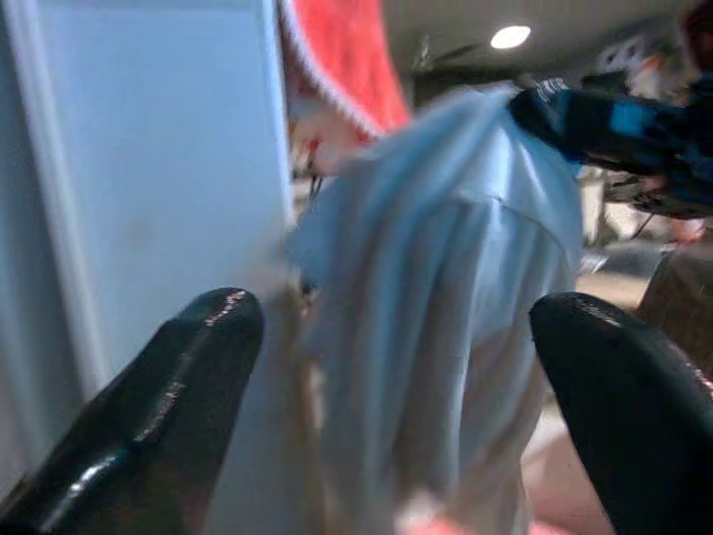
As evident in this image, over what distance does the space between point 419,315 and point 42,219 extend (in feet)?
0.781

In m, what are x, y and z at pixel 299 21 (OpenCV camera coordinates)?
(-0.046, -0.186, 0.331)

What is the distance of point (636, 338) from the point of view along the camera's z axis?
7.4cm

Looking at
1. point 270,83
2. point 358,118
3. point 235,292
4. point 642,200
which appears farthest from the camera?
point 358,118

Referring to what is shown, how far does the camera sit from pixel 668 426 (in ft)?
0.206

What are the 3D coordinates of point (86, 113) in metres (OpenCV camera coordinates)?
(-0.173, -0.101, 0.281)

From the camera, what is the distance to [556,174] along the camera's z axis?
23.8cm

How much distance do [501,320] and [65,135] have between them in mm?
283

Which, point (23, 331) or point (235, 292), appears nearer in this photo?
point (235, 292)

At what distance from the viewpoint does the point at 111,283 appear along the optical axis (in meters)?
0.299

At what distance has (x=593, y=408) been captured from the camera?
3.16 inches

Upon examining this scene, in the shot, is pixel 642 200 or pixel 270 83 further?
pixel 270 83

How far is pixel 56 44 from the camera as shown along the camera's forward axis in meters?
0.270

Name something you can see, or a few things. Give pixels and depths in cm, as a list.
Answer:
- blue garment [445, 336]: 22.7 cm

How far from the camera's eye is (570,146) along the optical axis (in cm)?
24.8

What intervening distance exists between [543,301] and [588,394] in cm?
2.4

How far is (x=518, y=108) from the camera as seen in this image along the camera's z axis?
0.245 m
